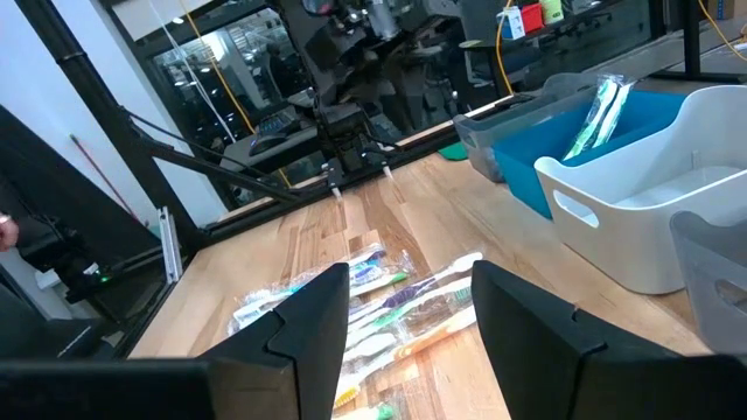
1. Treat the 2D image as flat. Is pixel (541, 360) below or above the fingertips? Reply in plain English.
In the 2D image, pixel (541, 360) is below the fingertips.
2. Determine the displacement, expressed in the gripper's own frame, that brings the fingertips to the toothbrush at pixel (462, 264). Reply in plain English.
Move the gripper 0.074 m to the right, 0.133 m down and 0.251 m forward.
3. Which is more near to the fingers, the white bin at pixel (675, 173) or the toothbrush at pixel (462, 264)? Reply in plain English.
Looks like the toothbrush.
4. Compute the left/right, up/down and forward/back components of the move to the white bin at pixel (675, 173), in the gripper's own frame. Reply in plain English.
The TCP reaches the white bin at pixel (675, 173) after a tool-frame translation of 0.290 m to the right, 0.043 m down and 0.277 m forward.
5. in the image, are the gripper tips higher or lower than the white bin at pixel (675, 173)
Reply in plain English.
In the image, the gripper tips appear lower than the white bin at pixel (675, 173).
